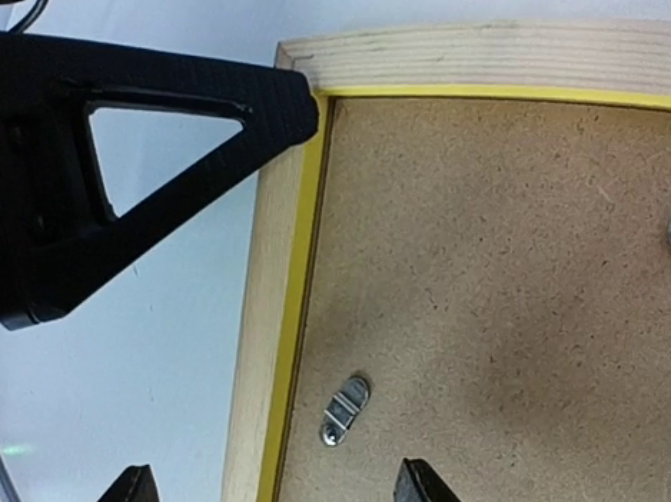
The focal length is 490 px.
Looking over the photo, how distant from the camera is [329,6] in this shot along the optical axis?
13.9cm

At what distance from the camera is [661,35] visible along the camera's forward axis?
8.6 cm

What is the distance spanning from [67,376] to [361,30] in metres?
0.231

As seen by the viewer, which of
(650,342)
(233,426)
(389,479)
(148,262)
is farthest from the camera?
(148,262)

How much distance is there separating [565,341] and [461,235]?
0.033 meters

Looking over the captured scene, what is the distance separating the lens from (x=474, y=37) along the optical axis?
110 mm

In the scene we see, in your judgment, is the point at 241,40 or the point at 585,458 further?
the point at 241,40

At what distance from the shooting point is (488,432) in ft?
0.340

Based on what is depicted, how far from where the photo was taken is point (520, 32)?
103 millimetres

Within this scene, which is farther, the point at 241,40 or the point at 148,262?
the point at 148,262

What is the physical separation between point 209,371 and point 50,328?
14.5 centimetres

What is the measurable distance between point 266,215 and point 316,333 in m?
0.037

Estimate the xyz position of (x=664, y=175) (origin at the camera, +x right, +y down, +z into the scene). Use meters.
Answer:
(0.066, -0.014, 0.083)

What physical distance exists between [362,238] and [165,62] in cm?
6.6

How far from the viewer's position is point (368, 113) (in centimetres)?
12.8

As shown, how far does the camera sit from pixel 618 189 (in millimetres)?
89

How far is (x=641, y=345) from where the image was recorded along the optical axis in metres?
0.086

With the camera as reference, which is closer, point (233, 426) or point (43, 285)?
point (43, 285)

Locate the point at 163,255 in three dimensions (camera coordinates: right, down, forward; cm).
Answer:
(-6.7, 0.2, 18.4)

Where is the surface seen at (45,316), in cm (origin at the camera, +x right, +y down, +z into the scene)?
(-6.3, 1.5, 9.4)

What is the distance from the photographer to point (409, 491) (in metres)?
0.087

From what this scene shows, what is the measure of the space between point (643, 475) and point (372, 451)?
6.7 cm

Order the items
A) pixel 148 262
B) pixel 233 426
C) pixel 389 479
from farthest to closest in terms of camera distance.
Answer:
pixel 148 262, pixel 233 426, pixel 389 479
